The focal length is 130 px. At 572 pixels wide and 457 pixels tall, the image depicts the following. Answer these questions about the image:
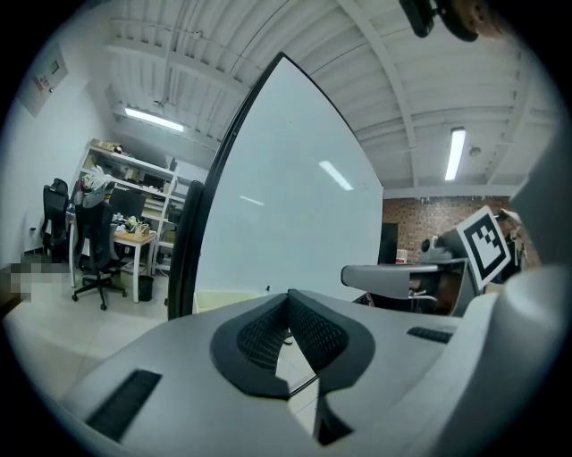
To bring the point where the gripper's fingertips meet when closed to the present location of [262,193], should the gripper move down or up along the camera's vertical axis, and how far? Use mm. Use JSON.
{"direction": "up", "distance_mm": 121}

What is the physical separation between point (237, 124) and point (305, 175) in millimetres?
203

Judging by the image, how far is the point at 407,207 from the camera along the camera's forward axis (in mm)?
2345

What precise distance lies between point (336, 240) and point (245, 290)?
35.3cm

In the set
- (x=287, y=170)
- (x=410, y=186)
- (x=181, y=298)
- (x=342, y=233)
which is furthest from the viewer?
(x=410, y=186)

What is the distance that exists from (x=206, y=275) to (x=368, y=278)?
0.228 m

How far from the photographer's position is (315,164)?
37.1 centimetres

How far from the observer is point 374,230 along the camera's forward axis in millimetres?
833

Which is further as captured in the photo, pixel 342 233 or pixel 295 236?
pixel 342 233

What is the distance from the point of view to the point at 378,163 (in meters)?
2.155

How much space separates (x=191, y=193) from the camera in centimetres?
16.6

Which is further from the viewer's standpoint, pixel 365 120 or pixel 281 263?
pixel 365 120

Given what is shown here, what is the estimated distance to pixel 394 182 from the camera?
249.2 centimetres

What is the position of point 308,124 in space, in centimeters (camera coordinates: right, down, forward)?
(6.3, -31.3, 35.0)

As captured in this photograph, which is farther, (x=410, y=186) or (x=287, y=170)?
(x=410, y=186)

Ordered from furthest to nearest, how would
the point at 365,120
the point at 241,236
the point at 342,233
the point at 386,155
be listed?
the point at 386,155 > the point at 365,120 > the point at 342,233 > the point at 241,236

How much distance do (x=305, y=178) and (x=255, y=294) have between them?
0.305 m

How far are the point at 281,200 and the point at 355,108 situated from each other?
1.928 metres

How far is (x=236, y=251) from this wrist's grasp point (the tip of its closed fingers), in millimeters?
156

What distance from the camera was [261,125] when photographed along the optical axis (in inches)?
9.75

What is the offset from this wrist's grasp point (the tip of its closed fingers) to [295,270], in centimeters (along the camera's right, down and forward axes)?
(1.1, 6.0, 22.6)

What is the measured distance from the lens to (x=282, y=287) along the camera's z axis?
31.0 cm

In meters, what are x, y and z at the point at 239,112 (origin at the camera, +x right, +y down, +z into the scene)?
(-0.096, -0.225, 0.210)

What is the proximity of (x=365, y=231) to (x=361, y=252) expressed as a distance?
0.117m

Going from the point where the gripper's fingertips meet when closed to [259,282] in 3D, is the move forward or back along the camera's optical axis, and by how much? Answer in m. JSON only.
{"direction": "forward", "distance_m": 0.155}

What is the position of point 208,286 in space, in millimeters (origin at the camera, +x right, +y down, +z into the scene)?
(-132, 99, 195)

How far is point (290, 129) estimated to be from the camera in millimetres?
303
